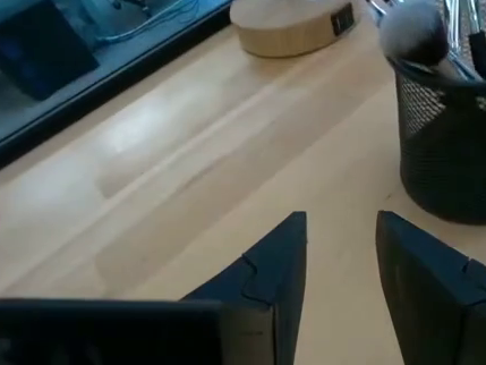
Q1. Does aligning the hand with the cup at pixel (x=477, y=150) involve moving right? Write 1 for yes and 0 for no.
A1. 1

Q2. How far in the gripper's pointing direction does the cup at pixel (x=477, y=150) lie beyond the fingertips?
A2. 6.8 cm

